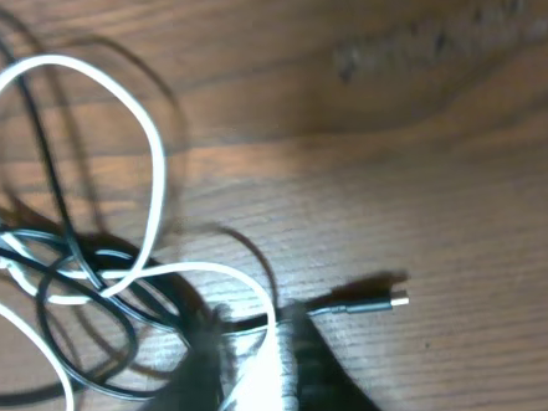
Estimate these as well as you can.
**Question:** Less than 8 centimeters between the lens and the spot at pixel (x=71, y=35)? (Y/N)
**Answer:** N

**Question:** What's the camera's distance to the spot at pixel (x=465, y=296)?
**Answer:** Approximately 17.1 centimeters

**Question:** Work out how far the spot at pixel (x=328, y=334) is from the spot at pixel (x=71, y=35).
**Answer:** Approximately 17.6 centimeters

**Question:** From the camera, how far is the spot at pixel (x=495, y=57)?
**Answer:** Approximately 16.0 centimeters

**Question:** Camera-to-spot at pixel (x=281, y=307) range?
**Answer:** Approximately 17.8 centimeters

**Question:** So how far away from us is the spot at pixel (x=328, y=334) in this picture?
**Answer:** Approximately 17.8 centimeters

